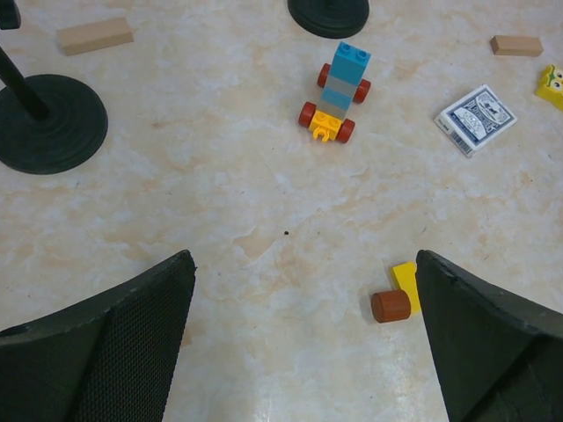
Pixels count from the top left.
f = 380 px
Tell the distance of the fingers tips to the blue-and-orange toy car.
I'd put it at 0.273 meters.
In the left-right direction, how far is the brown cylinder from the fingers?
Roughly 0.082 meters right for the brown cylinder.
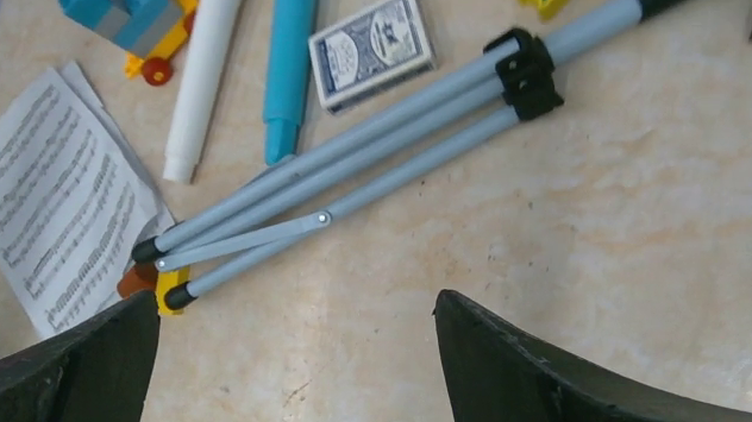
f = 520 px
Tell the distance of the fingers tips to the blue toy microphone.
I'd put it at 0.331 meters.
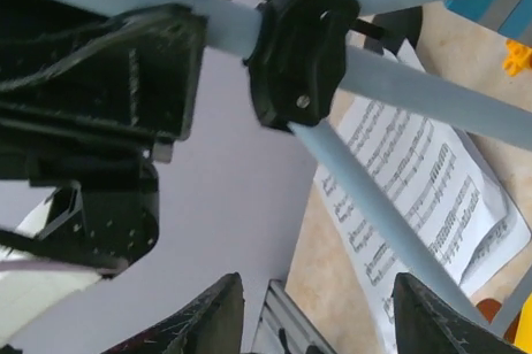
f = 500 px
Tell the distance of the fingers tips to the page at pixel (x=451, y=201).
I'd put it at 0.344 meters.
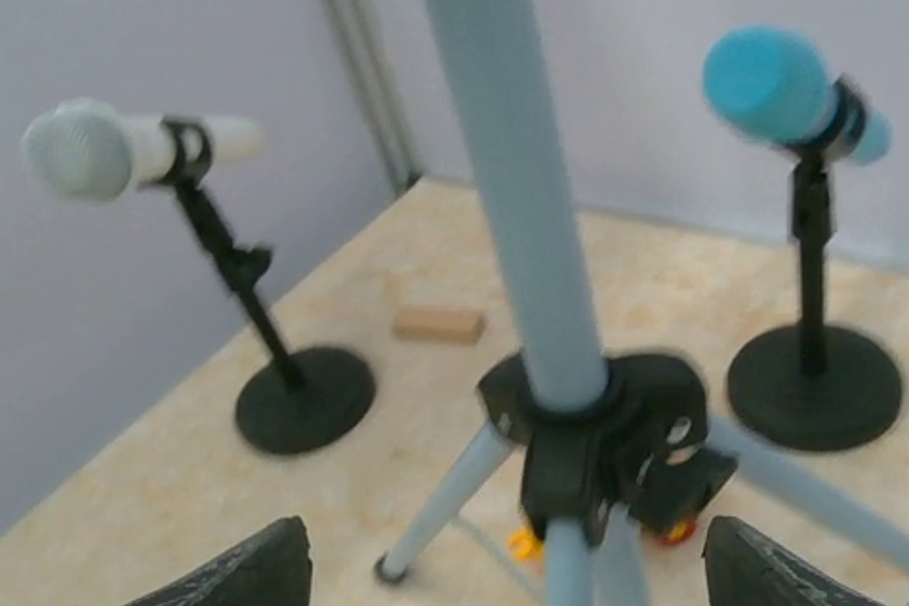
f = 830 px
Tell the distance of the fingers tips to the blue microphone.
I'd put it at 0.257 meters.
